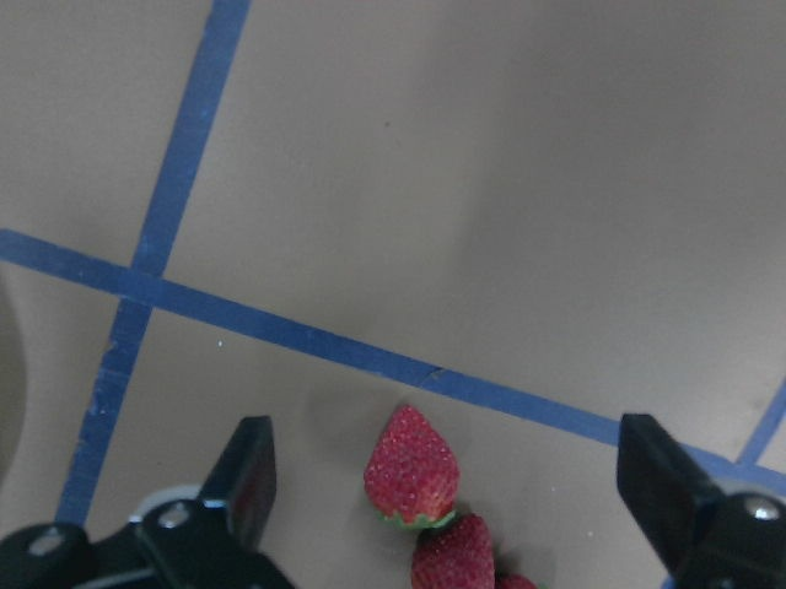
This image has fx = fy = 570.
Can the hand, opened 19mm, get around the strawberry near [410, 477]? no
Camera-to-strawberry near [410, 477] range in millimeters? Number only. 185
